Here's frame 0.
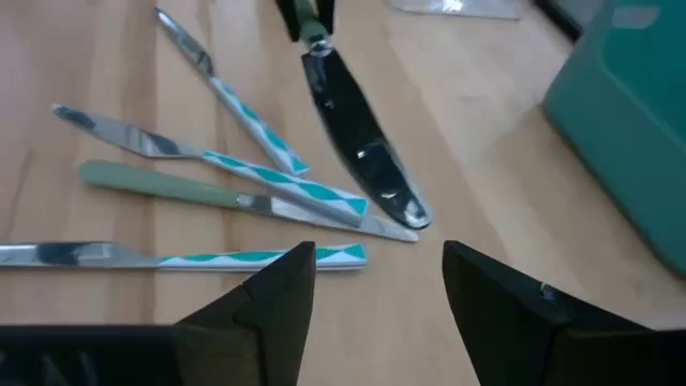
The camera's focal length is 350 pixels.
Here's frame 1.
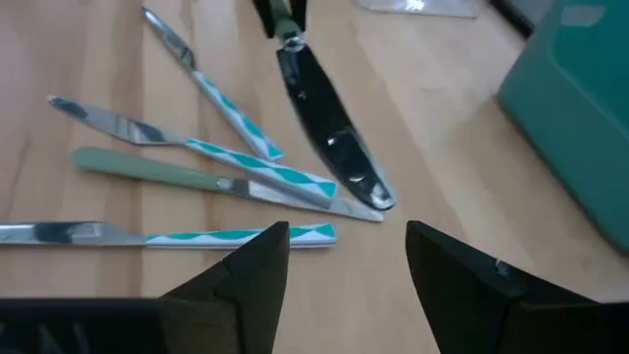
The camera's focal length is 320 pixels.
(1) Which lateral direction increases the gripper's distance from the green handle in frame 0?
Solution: Right.
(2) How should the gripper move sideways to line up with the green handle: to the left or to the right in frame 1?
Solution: Left.
